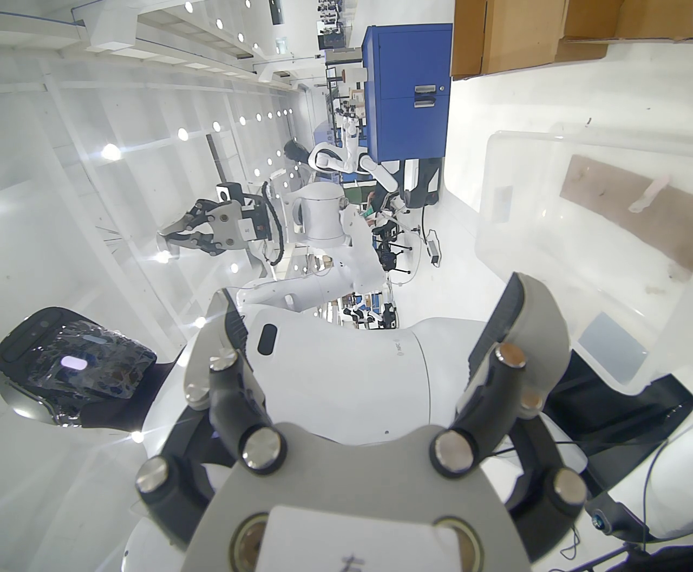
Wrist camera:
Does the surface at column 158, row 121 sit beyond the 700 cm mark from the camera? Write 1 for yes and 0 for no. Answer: 0
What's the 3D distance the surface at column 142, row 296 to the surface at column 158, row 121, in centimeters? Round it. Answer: 290 cm.
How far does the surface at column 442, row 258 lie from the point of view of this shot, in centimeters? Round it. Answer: 260 cm.
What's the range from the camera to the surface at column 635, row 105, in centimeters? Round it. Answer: 25 cm.
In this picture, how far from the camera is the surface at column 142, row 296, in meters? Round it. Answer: 3.54 m.
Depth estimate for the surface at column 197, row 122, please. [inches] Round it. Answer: 193 in.
